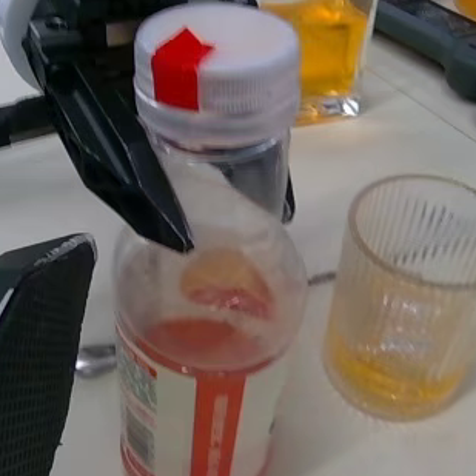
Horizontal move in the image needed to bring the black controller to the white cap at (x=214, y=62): left.
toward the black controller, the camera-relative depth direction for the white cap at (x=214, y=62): farther
